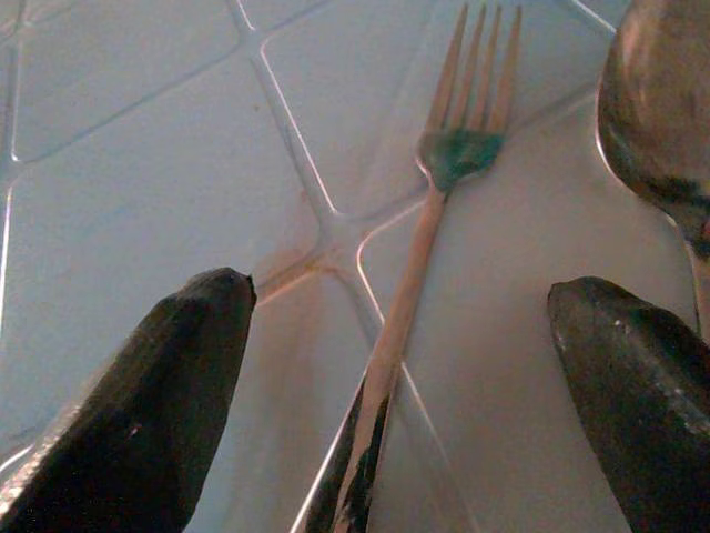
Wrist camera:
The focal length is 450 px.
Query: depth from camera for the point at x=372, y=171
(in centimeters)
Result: 13 cm
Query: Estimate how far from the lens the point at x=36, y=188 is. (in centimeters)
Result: 15 cm
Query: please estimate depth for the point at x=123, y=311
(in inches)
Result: 5 in
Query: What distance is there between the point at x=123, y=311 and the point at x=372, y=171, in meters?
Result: 0.08 m
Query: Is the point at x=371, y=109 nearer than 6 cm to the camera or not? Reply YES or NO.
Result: NO
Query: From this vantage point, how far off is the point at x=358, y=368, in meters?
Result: 0.10 m
